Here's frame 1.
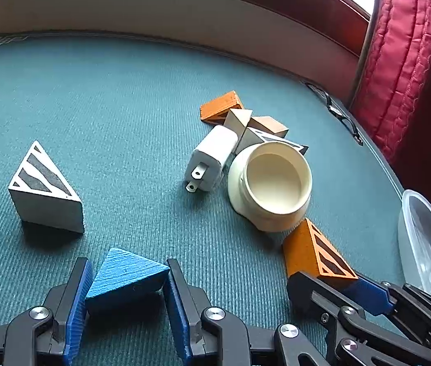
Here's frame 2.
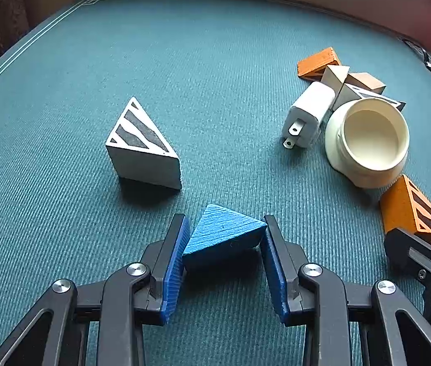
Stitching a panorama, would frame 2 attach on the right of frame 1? No
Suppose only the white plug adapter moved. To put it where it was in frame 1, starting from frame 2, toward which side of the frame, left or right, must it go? Left
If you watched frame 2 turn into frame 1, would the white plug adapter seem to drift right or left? Left
